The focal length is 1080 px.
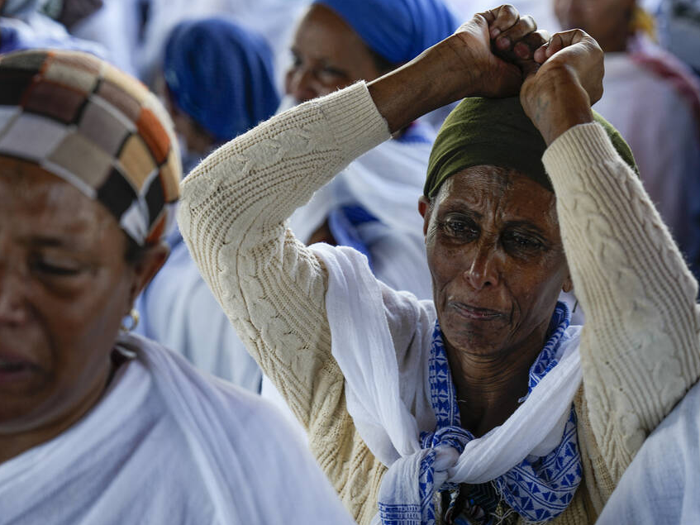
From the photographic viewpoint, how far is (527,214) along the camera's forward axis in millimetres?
2029

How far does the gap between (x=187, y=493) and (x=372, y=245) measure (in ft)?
6.00

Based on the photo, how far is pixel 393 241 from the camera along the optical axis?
3179mm

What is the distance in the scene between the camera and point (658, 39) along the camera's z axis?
5031mm

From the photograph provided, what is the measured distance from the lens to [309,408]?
2.23 meters

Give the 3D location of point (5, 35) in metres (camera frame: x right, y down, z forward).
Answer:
(-1.15, -0.76, 3.68)

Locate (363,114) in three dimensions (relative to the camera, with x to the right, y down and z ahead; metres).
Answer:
(0.03, -0.28, 2.07)

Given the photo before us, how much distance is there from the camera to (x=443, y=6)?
3.47 m

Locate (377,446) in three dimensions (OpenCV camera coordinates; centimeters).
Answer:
(5, 36, 209)

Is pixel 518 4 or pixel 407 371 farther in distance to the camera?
pixel 518 4

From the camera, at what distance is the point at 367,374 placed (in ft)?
6.81

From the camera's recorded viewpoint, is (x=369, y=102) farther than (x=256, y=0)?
No

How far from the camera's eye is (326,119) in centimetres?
209

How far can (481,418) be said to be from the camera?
7.10ft

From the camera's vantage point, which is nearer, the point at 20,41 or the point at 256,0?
the point at 20,41

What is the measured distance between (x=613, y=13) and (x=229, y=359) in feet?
7.10

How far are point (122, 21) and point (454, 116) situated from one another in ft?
14.1

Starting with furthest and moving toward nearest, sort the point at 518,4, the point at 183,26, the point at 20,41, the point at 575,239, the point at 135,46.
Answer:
1. the point at 135,46
2. the point at 518,4
3. the point at 183,26
4. the point at 20,41
5. the point at 575,239

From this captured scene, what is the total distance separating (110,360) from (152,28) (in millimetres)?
5191

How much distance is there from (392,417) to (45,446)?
0.80 metres

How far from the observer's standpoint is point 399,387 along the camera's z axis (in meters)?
2.11

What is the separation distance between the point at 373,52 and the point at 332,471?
154 cm

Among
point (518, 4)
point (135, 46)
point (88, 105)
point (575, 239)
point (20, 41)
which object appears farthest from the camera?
point (135, 46)
